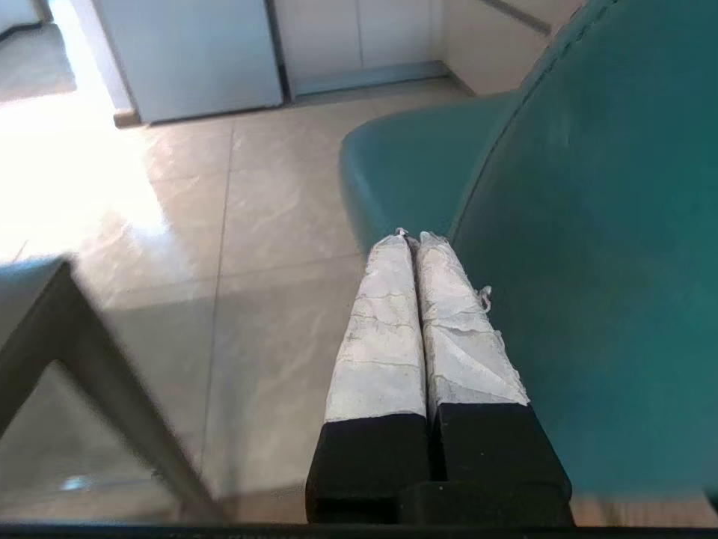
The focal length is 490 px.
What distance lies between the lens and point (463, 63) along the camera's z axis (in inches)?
74.77

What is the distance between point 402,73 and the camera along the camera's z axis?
230.6 cm

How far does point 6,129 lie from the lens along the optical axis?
224.1 cm

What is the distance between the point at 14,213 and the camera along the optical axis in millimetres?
1649

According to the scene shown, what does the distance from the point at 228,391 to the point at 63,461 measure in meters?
0.320

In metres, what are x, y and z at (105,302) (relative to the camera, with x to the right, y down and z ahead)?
(-0.654, 0.085, 1.265)

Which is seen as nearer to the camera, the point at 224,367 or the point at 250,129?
the point at 224,367

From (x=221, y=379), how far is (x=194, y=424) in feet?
0.367

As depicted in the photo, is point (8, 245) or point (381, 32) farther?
point (381, 32)

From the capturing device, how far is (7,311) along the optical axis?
0.366m

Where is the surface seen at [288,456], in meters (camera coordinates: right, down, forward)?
(-0.130, 0.346, 0.897)

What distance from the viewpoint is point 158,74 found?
6.676ft

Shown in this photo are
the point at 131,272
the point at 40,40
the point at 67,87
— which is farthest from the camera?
the point at 40,40

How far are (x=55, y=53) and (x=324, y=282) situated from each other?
308.7 centimetres

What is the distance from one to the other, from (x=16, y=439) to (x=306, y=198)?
3.267ft

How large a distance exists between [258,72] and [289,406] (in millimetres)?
1612

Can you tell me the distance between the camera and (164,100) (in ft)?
6.897

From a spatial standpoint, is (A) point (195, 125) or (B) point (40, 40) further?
(B) point (40, 40)

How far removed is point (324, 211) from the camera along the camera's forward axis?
5.029 ft

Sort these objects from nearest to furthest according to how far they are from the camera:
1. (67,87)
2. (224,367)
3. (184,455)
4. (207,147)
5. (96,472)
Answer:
1. (184,455)
2. (96,472)
3. (224,367)
4. (207,147)
5. (67,87)

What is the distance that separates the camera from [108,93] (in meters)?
2.058

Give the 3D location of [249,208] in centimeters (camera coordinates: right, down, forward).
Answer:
(-35.1, -19.5, 157.7)

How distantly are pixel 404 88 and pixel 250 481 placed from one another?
1895 mm
